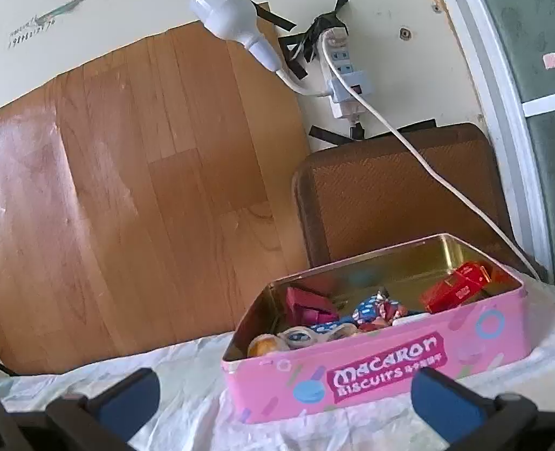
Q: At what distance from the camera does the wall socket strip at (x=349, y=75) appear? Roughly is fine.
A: 590 millimetres
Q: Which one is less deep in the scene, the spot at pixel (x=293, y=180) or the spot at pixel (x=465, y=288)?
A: The spot at pixel (x=465, y=288)
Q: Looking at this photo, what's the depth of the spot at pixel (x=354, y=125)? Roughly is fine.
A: 660 millimetres
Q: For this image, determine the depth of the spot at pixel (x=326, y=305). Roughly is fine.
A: 575 millimetres
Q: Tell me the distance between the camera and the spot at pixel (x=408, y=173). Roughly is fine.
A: 643 millimetres
